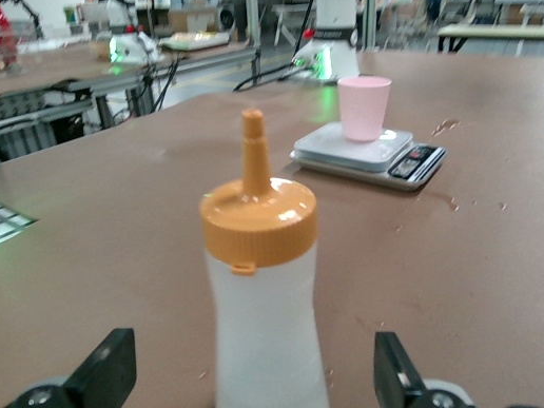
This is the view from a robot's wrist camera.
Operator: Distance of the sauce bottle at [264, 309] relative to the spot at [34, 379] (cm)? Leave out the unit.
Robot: 21.8
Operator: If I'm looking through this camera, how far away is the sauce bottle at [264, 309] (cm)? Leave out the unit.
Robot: 18.4
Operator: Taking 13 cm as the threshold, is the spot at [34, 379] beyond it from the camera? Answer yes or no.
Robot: Yes.
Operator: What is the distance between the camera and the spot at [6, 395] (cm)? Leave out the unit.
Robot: 28.9
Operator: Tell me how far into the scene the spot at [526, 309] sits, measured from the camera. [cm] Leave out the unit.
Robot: 33.1
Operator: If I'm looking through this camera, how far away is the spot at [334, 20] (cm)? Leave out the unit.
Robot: 108.8
